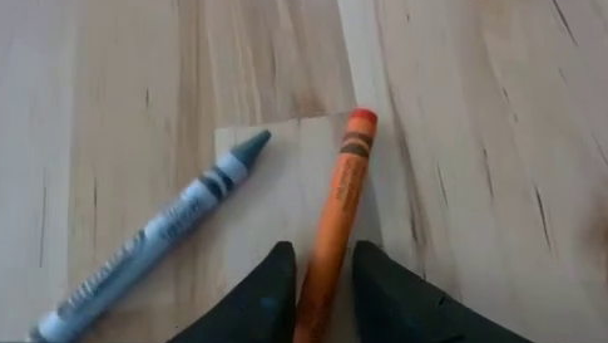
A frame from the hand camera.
The straight-line distance between the gripper tips and the orange crayon at pixel x=339, y=205 is 3 cm.
The gripper is lined up with the grey crayon at pixel x=157, y=235 once it moves 4 cm left and 2 cm up.
